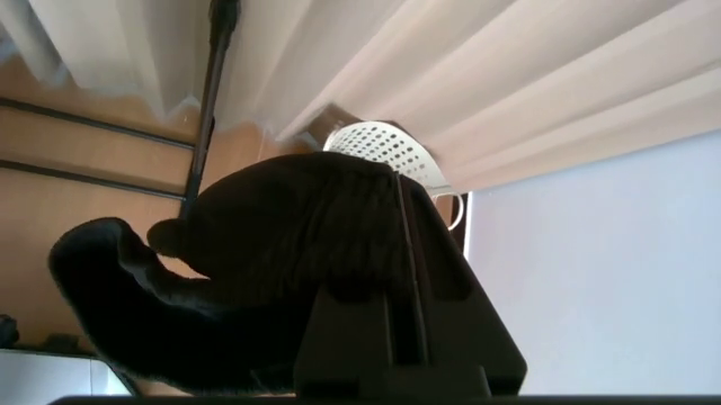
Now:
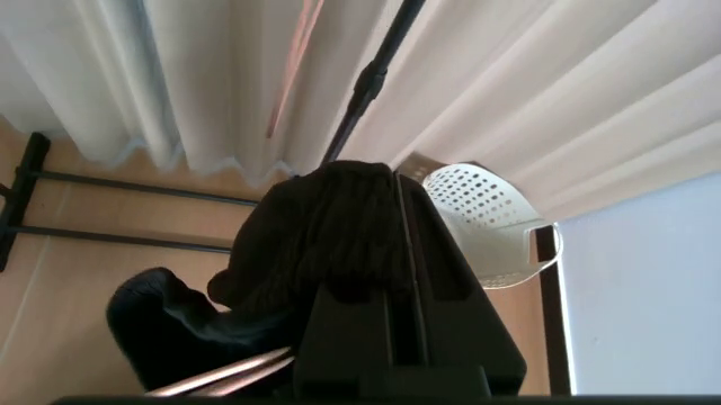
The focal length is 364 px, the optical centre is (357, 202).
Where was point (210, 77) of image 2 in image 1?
out of view
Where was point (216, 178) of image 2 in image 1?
[115, 104]
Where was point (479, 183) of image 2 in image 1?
[396, 144]
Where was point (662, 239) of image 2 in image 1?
[553, 217]
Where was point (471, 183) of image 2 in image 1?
[389, 144]
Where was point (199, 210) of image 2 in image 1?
[91, 138]
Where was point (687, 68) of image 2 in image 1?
[579, 52]
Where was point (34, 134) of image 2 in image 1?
out of view
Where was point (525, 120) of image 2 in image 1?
[435, 84]
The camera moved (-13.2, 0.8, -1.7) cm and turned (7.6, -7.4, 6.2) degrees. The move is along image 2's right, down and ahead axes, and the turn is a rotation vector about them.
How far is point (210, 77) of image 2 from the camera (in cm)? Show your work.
Same point in image 1: out of view, so can't triangulate
Depth by eye ≈ 78.9 cm
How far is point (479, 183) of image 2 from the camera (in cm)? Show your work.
Same point in image 1: (396, 144)
Lens distortion: small
With the camera's turn undone = (396, 144) rotated by (-7.6, 7.4, -6.2) degrees = (440, 186)
Parallax in x = 440 − 479 = -39 px
Pixels from centre = 440 − 357 = 83 px
Depth = (focal length × move right − pixels from centre × move ahead) ÷ parallax = (364 × (-13.2) − 83 × (-1.7)) ÷ (-39) = (-4804.8 − (-141.1)) ÷ (-39) = -4663.7 ÷ (-39) = 119.6 cm
